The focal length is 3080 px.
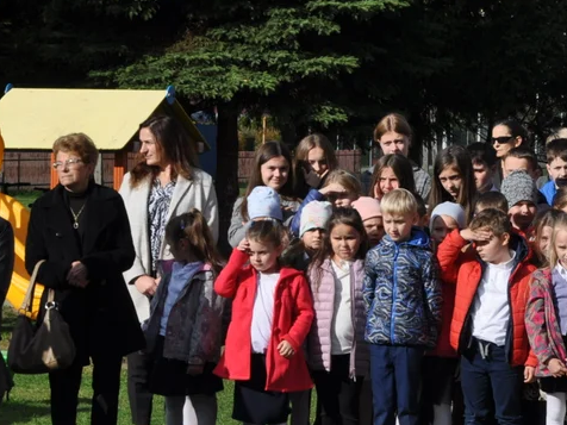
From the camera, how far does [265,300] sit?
17.1m

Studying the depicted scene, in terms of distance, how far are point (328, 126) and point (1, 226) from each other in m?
41.6

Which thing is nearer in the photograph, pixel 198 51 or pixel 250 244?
pixel 250 244

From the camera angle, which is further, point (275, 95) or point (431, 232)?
point (275, 95)

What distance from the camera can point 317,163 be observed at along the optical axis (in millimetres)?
19392

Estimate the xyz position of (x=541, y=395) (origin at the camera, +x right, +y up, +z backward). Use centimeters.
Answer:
(143, -102, -1720)

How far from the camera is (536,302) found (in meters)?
16.7

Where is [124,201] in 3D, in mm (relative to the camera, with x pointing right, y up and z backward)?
(-918, 62, -17759)

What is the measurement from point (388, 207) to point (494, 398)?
1209mm

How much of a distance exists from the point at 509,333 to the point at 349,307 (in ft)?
3.50

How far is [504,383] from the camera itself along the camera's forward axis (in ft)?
55.6

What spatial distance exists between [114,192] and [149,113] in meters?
25.1

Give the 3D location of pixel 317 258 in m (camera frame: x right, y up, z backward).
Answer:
(0.19, -0.27, -17.65)

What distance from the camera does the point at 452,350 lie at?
56.4 ft

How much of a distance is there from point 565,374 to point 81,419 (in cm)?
550

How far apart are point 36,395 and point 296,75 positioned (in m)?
30.4

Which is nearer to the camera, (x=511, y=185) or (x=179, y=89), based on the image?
(x=511, y=185)

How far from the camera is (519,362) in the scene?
55.4 feet

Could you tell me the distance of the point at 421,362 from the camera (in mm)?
17079

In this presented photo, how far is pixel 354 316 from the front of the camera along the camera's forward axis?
688 inches

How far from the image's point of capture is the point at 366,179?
23103 millimetres
